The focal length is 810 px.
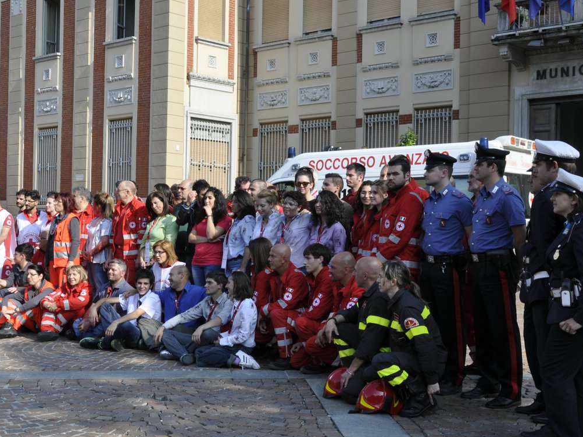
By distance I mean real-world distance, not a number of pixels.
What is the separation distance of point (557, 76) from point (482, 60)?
1.91 metres

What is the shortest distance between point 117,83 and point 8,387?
1892cm

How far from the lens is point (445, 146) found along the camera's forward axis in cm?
1546

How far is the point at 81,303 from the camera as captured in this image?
10.8 meters

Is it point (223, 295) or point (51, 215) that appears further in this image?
point (51, 215)

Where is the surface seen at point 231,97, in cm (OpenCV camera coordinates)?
(-188, -374, 2524)

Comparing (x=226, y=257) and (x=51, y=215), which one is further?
(x=51, y=215)

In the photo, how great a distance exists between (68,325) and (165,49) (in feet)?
47.0

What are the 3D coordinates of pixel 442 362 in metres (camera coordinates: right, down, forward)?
(1.26, 1.21, 6.88)

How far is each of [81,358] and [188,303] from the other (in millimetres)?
1483

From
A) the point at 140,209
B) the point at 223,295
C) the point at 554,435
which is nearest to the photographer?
the point at 554,435

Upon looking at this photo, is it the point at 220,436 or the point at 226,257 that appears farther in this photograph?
the point at 226,257

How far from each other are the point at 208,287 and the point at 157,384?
5.89ft

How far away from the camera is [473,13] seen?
2053cm

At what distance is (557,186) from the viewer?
19.3 ft

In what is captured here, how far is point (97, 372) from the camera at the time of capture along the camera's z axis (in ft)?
27.4

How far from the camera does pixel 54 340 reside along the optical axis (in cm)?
1065

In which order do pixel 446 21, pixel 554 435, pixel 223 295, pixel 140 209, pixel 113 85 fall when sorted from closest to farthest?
pixel 554 435 < pixel 223 295 < pixel 140 209 < pixel 446 21 < pixel 113 85

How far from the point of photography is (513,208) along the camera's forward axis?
23.7 ft

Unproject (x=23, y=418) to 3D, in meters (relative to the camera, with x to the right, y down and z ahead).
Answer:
(-2.18, 1.63, 6.41)

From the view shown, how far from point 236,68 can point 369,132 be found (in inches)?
205

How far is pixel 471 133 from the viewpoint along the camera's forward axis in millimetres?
20715

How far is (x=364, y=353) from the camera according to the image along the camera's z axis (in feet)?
23.0
